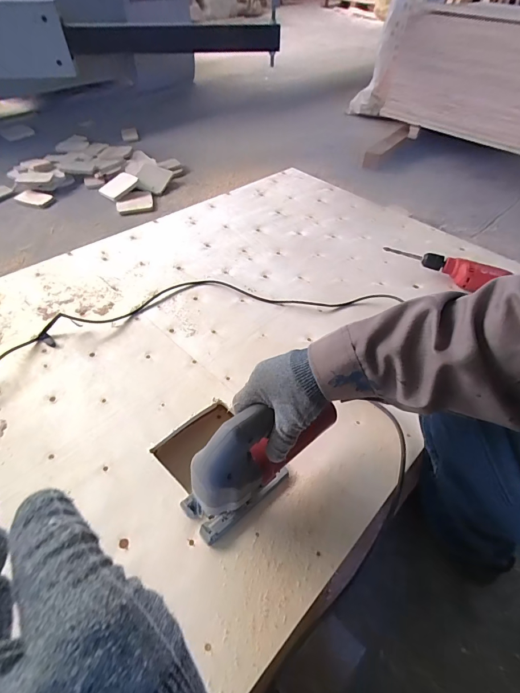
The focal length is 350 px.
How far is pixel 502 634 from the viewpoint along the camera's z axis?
0.600 metres

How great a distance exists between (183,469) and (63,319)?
41.5 cm

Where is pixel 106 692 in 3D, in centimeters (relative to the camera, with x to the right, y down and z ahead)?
(-4.3, 9.6, 9.9)

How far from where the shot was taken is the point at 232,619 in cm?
42.8

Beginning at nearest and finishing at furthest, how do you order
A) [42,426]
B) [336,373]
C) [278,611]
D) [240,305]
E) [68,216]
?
[336,373], [278,611], [42,426], [240,305], [68,216]

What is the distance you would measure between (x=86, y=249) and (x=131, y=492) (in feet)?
2.219

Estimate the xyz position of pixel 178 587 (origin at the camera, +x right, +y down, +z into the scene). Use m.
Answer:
(-0.102, 0.300, 0.445)

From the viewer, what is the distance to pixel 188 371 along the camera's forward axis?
683mm

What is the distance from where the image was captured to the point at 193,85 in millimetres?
2046

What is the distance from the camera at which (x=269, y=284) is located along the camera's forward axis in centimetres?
86.7

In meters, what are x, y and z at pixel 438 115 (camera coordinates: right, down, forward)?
(0.734, -0.954, 1.442)

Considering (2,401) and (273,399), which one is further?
(2,401)

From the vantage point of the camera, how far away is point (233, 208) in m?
1.084

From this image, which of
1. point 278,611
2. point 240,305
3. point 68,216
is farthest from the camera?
point 68,216

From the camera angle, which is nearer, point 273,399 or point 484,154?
point 273,399

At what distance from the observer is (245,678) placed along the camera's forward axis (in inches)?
15.50

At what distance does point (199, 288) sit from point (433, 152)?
4.248ft

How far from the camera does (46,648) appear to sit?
0.102 m

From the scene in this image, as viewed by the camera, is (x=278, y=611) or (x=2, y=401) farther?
(x=2, y=401)

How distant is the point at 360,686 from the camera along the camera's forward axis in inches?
21.96

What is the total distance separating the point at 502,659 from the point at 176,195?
1618 millimetres

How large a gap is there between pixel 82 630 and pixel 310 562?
0.438 m

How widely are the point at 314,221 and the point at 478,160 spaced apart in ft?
3.081
